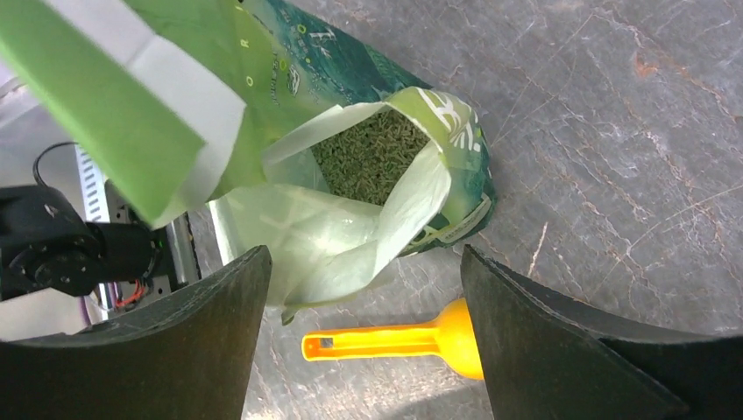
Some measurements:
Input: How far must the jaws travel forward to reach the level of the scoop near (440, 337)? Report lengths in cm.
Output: 2.4
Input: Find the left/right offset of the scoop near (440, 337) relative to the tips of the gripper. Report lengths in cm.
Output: right by 5.5
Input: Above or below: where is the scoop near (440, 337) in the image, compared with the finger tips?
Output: below
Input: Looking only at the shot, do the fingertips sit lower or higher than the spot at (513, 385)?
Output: higher
